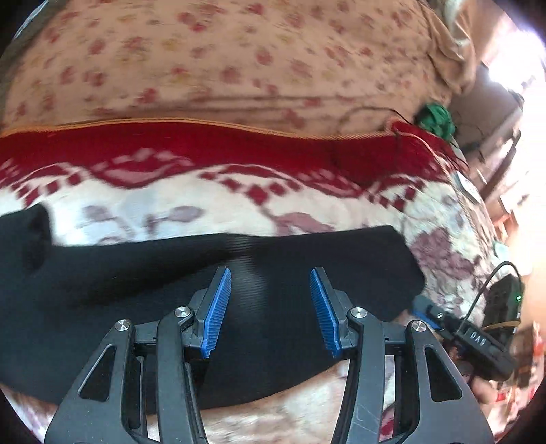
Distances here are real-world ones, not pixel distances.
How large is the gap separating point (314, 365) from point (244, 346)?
53mm

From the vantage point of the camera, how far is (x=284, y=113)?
307 millimetres

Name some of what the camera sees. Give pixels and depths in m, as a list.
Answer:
- green cloth [437, 120]: 0.409 m
- pink floral sheet [222, 58]: 0.225 m
- black pants [143, 290]: 0.117 m

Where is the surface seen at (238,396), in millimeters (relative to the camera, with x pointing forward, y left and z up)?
(98, 20, -107)

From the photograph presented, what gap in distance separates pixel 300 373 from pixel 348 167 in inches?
13.38

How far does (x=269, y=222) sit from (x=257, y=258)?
0.196 ft

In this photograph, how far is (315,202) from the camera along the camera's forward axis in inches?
10.37

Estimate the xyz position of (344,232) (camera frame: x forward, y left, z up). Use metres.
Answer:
(0.217, -0.080, -0.009)

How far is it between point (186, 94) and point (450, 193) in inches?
19.07

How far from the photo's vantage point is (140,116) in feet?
0.74

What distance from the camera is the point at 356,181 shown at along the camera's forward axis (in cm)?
35.2

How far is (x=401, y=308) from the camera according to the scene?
0.589ft

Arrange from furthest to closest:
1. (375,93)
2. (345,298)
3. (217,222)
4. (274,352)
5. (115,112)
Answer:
(375,93), (115,112), (217,222), (274,352), (345,298)

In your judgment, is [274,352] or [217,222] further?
[217,222]

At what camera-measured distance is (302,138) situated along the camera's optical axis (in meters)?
0.34

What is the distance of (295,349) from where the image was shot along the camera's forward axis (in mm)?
128

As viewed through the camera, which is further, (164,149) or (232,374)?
(164,149)

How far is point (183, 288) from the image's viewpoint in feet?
0.42
